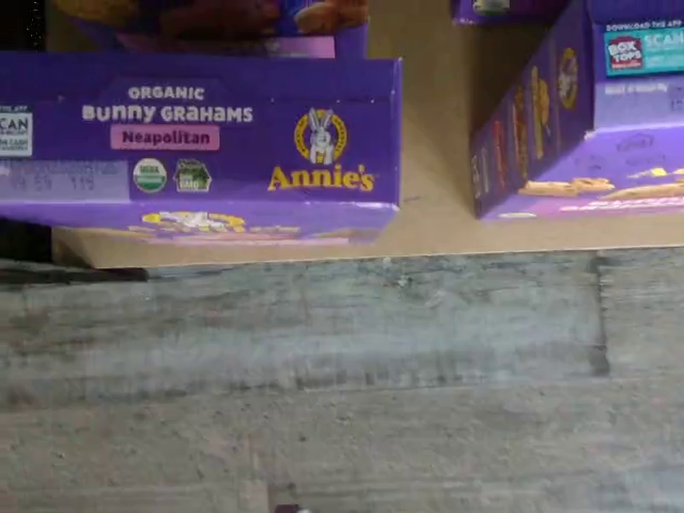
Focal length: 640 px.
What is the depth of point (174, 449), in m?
0.453
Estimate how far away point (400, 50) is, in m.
0.397
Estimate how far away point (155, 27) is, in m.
0.297
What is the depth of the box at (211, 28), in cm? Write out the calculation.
Physical size ≈ 13.5 cm
Edges: (79, 28), (367, 28)
Size in pixels = 367 - 79 = 288 px
Depth = focal length · physical size / size in pixels = 640 · 13.5 / 288 = 30.0 cm
